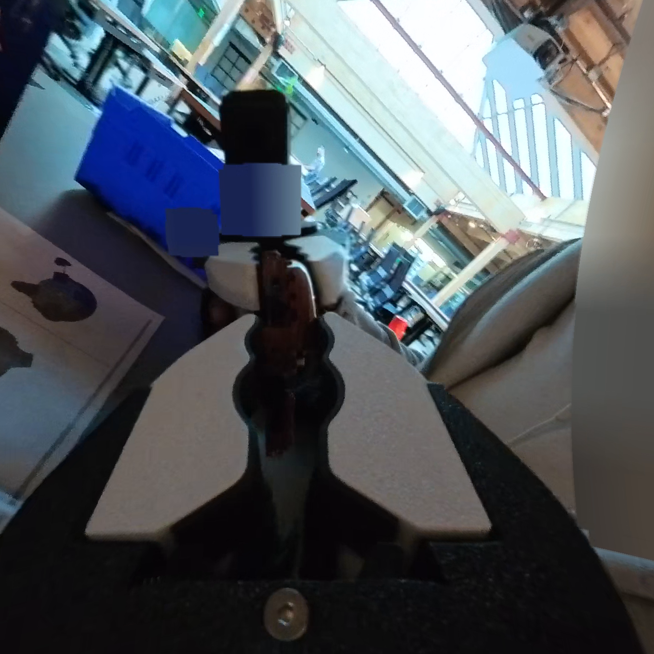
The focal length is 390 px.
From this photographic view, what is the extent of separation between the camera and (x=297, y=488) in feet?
0.877

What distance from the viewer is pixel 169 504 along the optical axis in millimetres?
63

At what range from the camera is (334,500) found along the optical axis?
2.73 inches

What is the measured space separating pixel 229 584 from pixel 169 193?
1.347ft

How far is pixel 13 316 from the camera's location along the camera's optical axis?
0.661 feet

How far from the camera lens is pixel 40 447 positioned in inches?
6.19

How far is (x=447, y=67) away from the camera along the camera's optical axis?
492.3cm

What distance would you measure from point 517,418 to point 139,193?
391mm

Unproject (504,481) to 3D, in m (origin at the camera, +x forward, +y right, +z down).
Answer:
(0.073, 0.031, 0.029)

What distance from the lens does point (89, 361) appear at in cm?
21.9

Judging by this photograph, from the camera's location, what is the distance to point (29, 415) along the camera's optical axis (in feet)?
0.540

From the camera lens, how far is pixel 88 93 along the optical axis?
334.8cm

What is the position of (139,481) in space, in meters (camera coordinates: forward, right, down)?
(0.067, -0.035, 0.029)

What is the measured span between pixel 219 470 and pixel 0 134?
0.334 m

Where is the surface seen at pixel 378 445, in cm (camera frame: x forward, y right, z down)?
(7.9, 1.0, 2.4)
